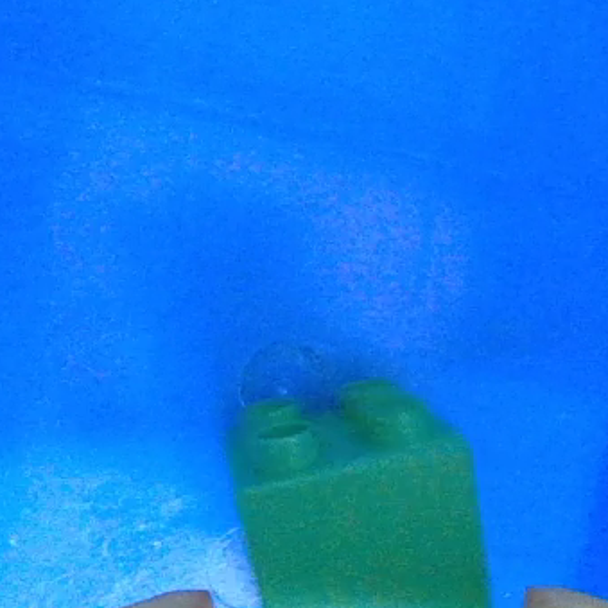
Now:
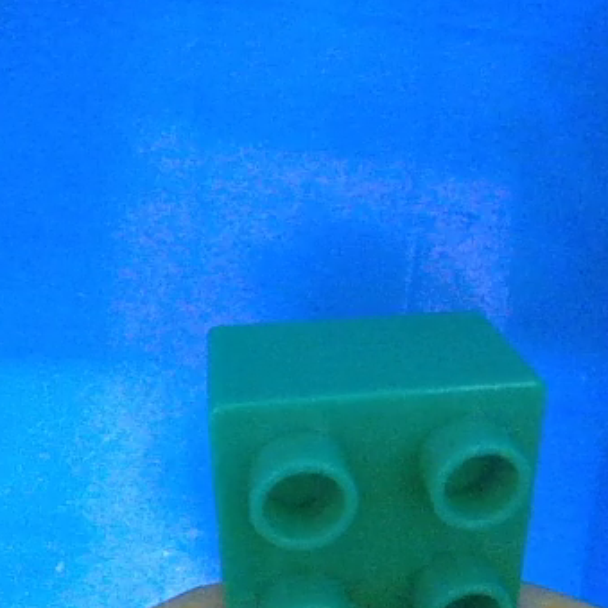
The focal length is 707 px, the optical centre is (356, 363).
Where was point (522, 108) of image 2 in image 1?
[560, 66]
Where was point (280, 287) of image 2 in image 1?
[293, 234]
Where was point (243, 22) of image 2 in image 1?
out of view
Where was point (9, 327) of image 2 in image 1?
out of view
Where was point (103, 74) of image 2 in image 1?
out of view
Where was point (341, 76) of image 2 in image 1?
[377, 6]
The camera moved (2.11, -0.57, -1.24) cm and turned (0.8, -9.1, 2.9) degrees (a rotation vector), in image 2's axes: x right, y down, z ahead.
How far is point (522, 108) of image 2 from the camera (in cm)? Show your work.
Match in image 1: (560, 66)
Lens distortion: small
Without the rotation = (560, 66) rotated by (-0.8, 9.1, -2.9) degrees = (670, 47)
Shift in x = 670 - 522 = 148 px
Pixels from centre = 670 - 356 = 314 px
Depth = (focal length * move right - pixels from centre * move ahead) / shift = (707 * 2.11 - 314 * (-1.24)) / 148 = (1491.77 - (-389.36)) / 148 = 1881.13 / 148 = 12.7 cm
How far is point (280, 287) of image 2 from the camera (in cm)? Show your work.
Match in image 1: (293, 234)
Lens distortion: small
Without the rotation = (293, 234) rotated by (-0.8, 9.1, -2.9) degrees = (399, 245)
Shift in x = 399 - 280 = 119 px
Pixels from centre = 399 - 356 = 43 px
Depth = (focal length * move right - pixels from centre * move ahead) / shift = (707 * 2.11 - 43 * (-1.24)) / 119 = (1491.77 - (-53.32)) / 119 = 1545.09 / 119 = 13.0 cm
